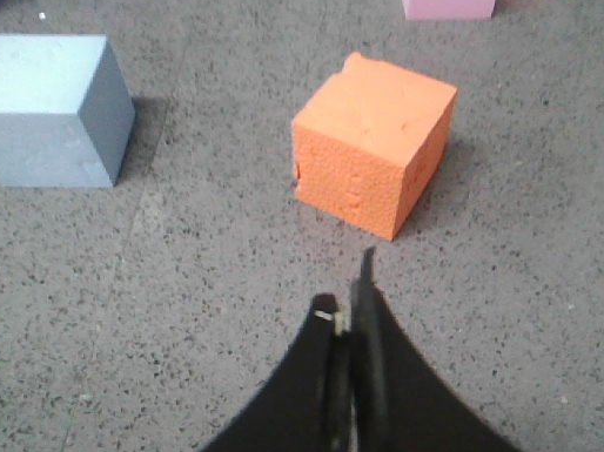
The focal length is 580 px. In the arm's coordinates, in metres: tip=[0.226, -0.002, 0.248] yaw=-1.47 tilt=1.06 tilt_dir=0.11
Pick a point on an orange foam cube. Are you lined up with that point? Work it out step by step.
Orange foam cube: at (371, 155)
Going straight down, the gripper lands: below the image
Error right in the image ≈ 0.010 m
Error up in the image ≈ 0.124 m
Image right, in the arm's axes = (cos(yaw), sin(yaw)) = (cos(-1.47), sin(-1.47)) = (0.101, -0.995)
Image up, in the arm's axes = (-sin(yaw), cos(yaw)) = (0.995, 0.101)
Move = error right * image right + error up * image up = 0.010 * (0.101, -0.995) + 0.124 * (0.995, 0.101) = (0.124, 0.003) m
New position = tip + move = (0.226, -0.002) + (0.124, 0.003) = (0.350, 0.001) m
Length of the move = sqrt(0.124^2 + 0.003^2) = 0.124 m
Lined up (within 0.02 m)? 0.124 >= 0.02, so no
